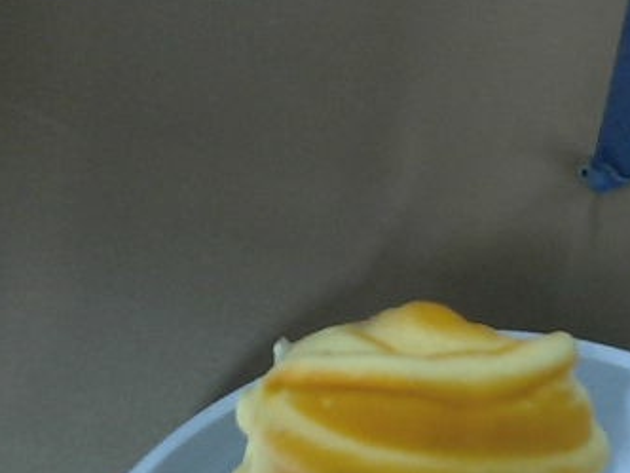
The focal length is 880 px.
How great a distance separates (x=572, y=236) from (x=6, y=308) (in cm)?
13.1

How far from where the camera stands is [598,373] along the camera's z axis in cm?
17.8

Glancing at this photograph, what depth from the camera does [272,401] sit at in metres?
0.145

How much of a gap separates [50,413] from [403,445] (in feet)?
0.357

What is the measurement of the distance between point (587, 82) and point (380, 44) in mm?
44

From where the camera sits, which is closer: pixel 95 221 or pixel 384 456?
pixel 384 456

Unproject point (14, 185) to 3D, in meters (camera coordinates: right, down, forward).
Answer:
(-0.068, -0.011, 0.210)

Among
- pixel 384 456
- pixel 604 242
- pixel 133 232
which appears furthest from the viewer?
pixel 133 232

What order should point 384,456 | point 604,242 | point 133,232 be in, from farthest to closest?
point 133,232, point 604,242, point 384,456

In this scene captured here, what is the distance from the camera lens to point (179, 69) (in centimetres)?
19.9

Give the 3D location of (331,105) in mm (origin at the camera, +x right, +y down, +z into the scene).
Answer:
(4, -28, 193)

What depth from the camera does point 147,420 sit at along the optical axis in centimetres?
21.0

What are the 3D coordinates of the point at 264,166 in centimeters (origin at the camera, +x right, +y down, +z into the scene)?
(-1.1, -1.5, 19.8)

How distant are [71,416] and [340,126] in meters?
0.094

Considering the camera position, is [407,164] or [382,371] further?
[407,164]

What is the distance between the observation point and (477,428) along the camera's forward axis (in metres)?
0.138

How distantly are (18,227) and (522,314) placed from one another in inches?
4.58

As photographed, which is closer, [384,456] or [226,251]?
[384,456]

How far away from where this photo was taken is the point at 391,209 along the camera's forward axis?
19.3 centimetres

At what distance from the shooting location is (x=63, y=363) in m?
0.213

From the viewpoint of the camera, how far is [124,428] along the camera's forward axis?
0.212 meters

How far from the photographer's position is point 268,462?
0.474 ft

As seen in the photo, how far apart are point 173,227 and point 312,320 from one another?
3.7 centimetres
